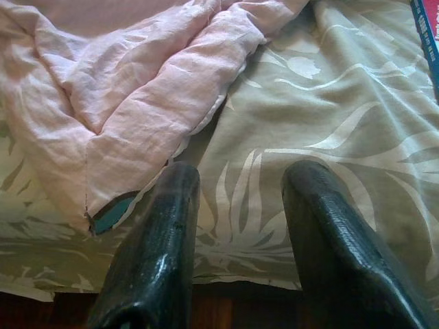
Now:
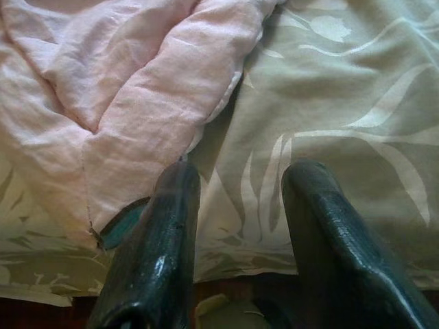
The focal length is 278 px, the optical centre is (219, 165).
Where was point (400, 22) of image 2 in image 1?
[357, 67]
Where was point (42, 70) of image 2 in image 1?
[61, 81]
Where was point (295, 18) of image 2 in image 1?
[274, 57]
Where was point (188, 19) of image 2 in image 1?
[184, 50]
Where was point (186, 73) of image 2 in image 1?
[178, 93]
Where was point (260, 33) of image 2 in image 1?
[243, 66]
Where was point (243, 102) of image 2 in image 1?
[224, 120]
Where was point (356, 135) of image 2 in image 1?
[315, 154]
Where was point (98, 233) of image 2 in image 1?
[91, 217]
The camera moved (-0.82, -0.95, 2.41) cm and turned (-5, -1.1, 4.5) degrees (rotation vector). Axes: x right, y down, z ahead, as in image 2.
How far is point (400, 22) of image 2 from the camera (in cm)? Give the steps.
Match in image 1: (357, 67)
Lens distortion: too large to triangulate
Depth by eye ≈ 14.0 cm
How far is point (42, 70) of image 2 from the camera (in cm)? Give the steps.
Match in image 1: (61, 81)
Lens distortion: small
Without the rotation = (61, 81) rotated by (5, 1.1, -4.5) degrees = (56, 68)
Shift in x = 56 − 42 = 14 px
Pixels from centre = 56 − 219 = -163 px
Depth = (focal length × move right − pixels from centre × move ahead) ÷ shift = (278 × (-0.82) − (-163) × 2.41) ÷ 14 = (-227.96 − (-392.83)) ÷ 14 = 164.87 ÷ 14 = 11.8 cm
